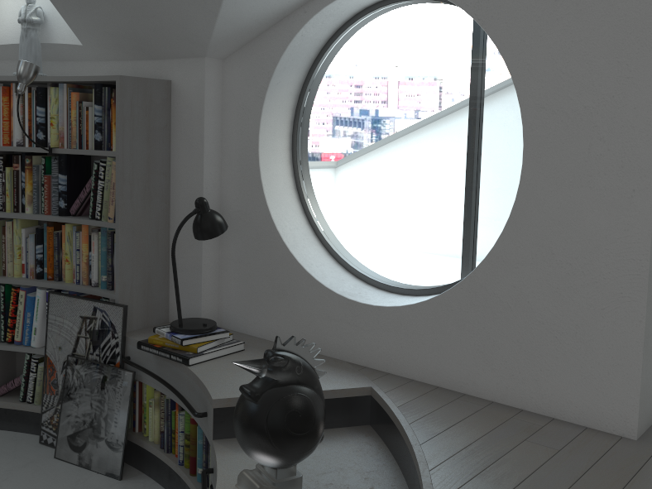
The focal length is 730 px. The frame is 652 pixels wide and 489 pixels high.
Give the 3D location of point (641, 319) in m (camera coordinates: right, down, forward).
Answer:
(1.15, 0.27, 2.69)

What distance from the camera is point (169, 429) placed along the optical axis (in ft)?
12.2

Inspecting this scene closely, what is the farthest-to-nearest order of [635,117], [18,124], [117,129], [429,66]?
[429,66], [18,124], [117,129], [635,117]

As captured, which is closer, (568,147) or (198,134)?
(568,147)

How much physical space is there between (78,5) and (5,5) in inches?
29.0

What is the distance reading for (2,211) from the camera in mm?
4257

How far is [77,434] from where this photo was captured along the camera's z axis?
3964mm

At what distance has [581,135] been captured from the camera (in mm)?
2753

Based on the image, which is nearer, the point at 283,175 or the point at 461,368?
the point at 461,368

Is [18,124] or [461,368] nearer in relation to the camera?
[461,368]

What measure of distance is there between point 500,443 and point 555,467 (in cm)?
23

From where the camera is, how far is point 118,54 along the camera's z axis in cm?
413

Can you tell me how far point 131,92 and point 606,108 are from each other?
92.9 inches

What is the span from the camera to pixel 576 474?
246 cm

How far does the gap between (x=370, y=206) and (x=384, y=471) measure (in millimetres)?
21152

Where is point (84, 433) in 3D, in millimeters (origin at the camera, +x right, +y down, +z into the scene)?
(-1273, 992, 3940)

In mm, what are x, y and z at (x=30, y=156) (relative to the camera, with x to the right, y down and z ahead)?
(-1678, -499, 4150)

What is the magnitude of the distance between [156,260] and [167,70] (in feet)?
3.45

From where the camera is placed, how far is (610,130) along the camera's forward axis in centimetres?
269

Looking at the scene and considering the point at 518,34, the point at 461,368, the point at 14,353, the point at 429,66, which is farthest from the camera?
the point at 429,66

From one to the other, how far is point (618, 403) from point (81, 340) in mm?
2723

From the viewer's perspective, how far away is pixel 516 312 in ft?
9.84

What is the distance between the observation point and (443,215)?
76.4 ft
